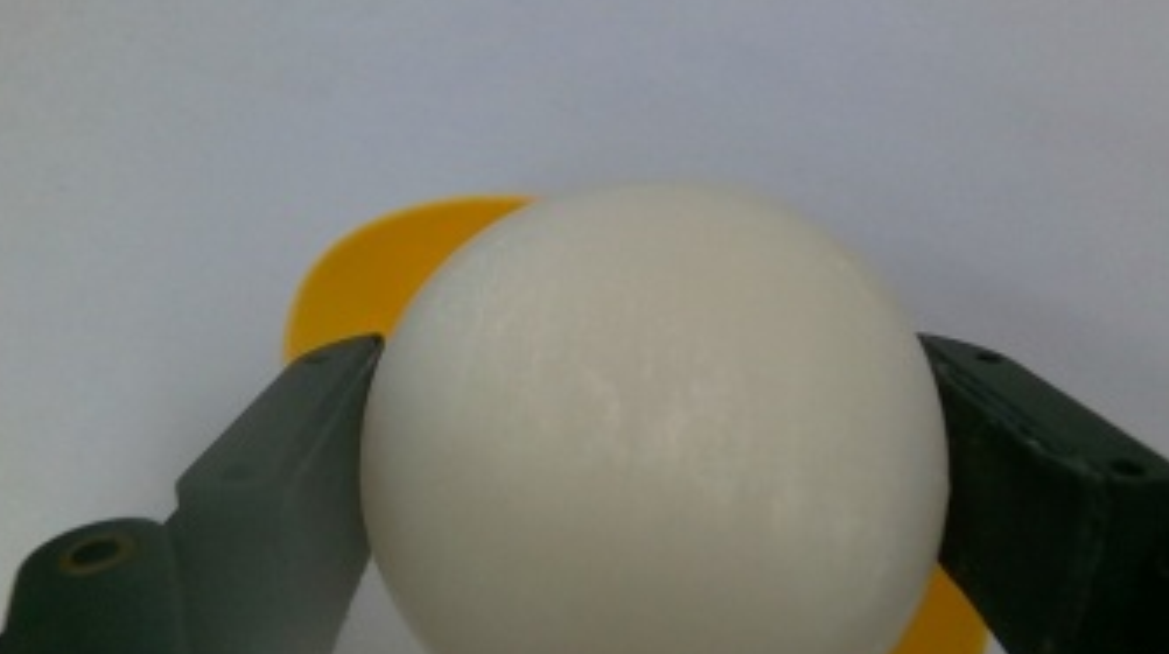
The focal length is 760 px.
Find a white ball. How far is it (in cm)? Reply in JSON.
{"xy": [652, 470], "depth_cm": 6.9}
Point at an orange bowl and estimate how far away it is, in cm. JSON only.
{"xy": [362, 274], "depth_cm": 15.1}
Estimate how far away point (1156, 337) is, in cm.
17.3
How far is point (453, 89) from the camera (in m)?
0.237
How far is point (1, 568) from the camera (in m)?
0.194
